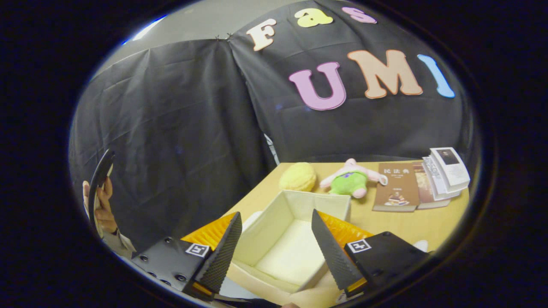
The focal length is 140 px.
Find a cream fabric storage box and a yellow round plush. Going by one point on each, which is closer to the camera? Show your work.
Cream fabric storage box: at (327, 201), depth ≈ 29.8 cm
Yellow round plush: at (298, 176), depth ≈ 55.6 cm
Comparison: 29.8 < 55.6
Closer to the camera: cream fabric storage box
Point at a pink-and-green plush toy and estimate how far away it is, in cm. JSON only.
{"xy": [352, 179], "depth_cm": 40.7}
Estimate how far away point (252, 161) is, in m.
0.92
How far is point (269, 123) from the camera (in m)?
0.93
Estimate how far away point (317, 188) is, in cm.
56.8
